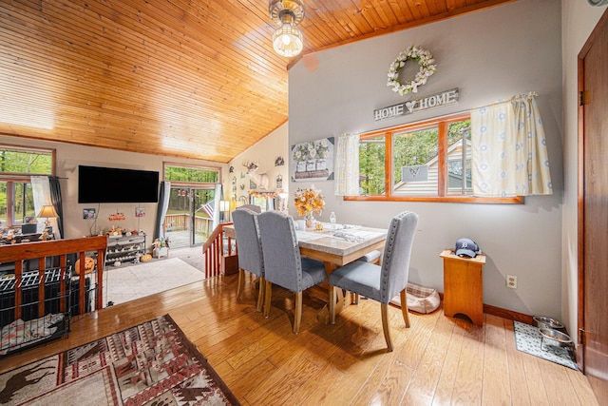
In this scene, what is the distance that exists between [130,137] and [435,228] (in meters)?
6.07

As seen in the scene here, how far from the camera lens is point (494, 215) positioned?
2.15m

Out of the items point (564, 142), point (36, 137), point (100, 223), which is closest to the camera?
point (564, 142)

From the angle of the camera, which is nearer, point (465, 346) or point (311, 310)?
point (465, 346)

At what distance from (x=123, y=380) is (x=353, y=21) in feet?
13.5

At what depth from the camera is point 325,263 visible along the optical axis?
222 centimetres

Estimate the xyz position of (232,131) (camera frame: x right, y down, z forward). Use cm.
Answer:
(-175, -174, 541)

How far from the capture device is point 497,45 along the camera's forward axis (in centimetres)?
213

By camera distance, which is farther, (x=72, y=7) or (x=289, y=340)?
(x=72, y=7)

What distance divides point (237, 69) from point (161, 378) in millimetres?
4005

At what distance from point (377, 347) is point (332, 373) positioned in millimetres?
453

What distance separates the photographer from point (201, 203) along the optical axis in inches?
280

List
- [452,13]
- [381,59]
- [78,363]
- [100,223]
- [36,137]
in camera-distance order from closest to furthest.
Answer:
[78,363] < [452,13] < [381,59] < [36,137] < [100,223]

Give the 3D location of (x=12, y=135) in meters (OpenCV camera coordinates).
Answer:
(-5.54, -1.28, 4.21)

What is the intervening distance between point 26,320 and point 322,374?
2.55 metres

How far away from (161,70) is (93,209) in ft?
13.2

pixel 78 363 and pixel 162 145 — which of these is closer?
pixel 78 363

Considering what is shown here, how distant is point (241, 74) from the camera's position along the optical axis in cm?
376

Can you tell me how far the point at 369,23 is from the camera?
110 inches

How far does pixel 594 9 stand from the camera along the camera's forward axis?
132cm

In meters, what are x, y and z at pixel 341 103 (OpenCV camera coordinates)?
(0.55, -1.47, 3.28)

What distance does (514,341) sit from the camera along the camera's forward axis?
70.1 inches

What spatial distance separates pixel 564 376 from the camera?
4.74 ft
